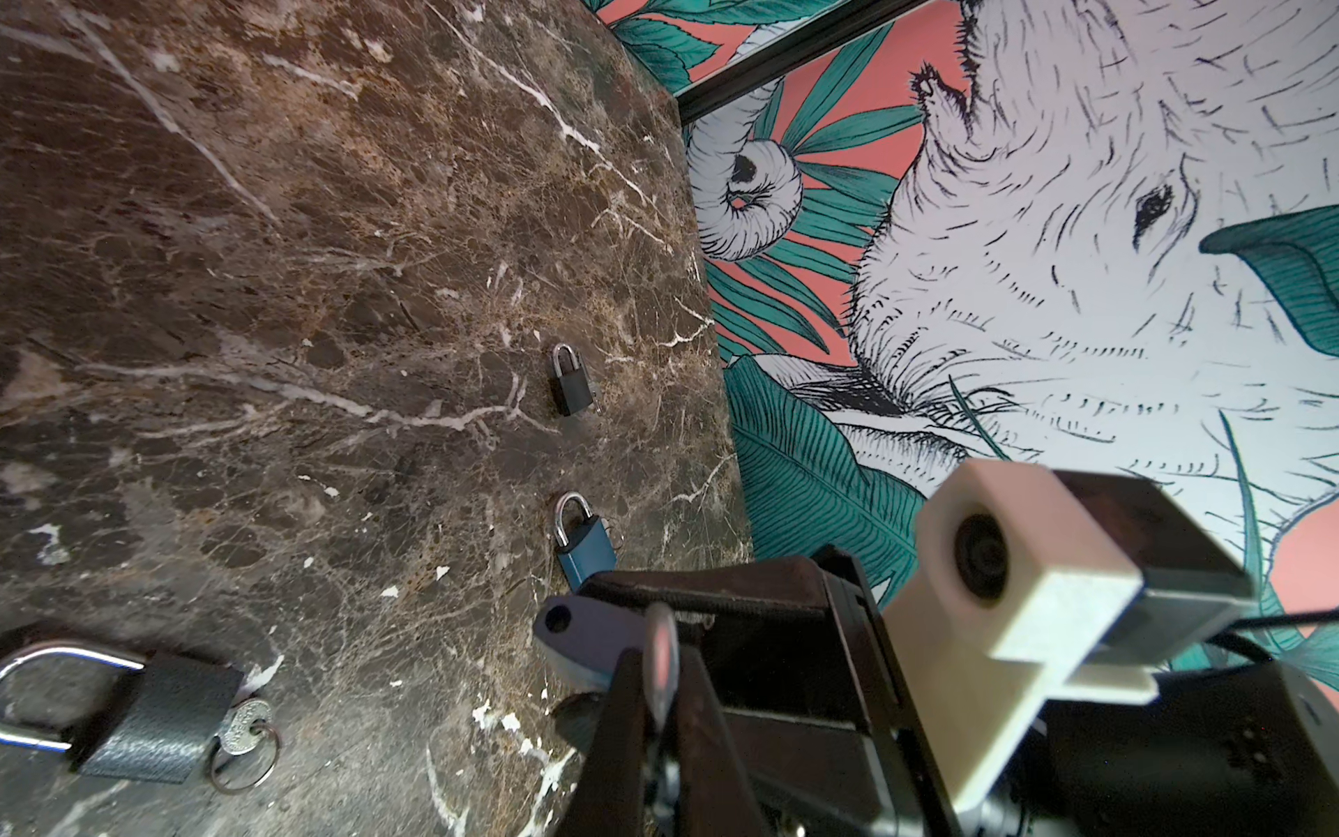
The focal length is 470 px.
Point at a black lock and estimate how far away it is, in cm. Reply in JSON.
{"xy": [572, 384], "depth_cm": 35.7}
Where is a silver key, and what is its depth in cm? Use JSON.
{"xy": [243, 727], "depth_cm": 17.3}
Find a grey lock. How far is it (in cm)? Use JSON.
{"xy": [155, 713], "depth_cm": 15.1}
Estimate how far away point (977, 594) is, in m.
0.105
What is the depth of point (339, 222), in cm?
23.6
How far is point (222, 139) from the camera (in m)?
0.199
